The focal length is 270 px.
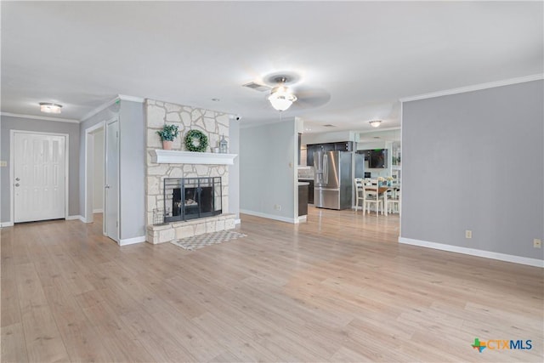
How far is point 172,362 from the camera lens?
1.82 metres

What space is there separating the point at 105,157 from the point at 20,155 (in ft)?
9.06

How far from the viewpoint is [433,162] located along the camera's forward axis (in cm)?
449

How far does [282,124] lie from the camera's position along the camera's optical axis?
6922 mm

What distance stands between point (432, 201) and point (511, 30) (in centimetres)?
271

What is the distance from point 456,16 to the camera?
7.32ft

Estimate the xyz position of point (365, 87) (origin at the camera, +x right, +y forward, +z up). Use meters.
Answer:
(1.41, 4.12, 1.41)

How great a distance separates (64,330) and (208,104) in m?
4.08

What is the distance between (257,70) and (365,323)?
2.96 meters

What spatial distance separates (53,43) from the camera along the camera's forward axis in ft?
8.85

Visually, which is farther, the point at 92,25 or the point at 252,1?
the point at 92,25

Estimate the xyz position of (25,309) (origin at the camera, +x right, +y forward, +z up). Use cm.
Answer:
(-228, 252, -118)

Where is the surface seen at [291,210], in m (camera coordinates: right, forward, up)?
(0.47, 6.75, -0.72)

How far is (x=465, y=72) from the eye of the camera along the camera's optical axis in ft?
11.5

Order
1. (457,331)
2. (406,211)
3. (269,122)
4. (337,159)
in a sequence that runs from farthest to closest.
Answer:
(337,159) > (269,122) > (406,211) > (457,331)

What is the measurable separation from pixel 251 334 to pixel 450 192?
3.84 metres

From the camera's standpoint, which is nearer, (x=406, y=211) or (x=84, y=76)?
(x=84, y=76)

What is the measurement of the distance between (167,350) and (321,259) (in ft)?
8.13

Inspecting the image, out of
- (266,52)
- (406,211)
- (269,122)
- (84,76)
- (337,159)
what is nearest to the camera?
(266,52)

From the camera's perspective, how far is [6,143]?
6.05m

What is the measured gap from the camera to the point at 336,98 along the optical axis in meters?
4.70

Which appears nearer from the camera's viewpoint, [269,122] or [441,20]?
[441,20]

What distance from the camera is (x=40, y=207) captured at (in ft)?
21.4
